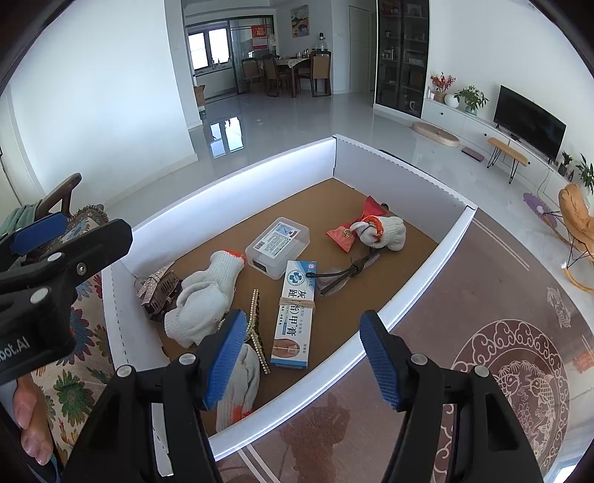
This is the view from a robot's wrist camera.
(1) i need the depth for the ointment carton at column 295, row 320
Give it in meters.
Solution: 0.253 m.
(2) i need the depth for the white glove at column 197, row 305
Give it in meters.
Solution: 0.232 m.
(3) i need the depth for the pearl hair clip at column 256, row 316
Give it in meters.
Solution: 0.267 m.
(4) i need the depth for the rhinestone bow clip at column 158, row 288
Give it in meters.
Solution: 0.267 m.
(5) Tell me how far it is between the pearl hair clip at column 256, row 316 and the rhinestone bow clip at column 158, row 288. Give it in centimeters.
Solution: 14.4 cm.
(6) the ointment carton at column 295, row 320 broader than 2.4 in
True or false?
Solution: False.
